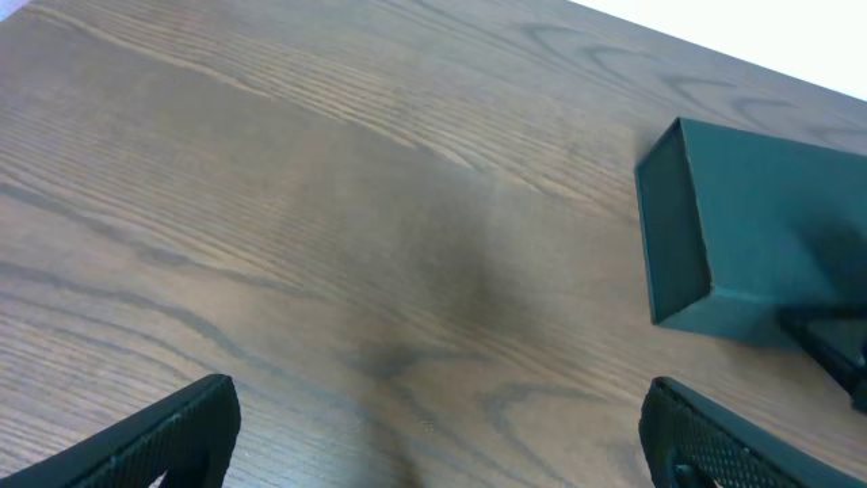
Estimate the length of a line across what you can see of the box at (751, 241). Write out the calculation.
Physical size ≈ 19.1 cm
Opposite edges: (751, 133), (751, 343)
Size in pixels = 343 - 133 = 210 px
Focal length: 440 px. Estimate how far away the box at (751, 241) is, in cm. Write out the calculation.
Distance from the camera = focal length * physical size / size in pixels = 440 * 19.1 / 210 = 40.0 cm
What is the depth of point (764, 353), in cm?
39.6
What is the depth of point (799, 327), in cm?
31.3
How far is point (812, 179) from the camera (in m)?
0.388
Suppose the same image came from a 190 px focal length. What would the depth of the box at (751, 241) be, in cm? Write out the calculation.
Distance from the camera = focal length * physical size / size in pixels = 190 * 19.1 / 210 = 17.3 cm
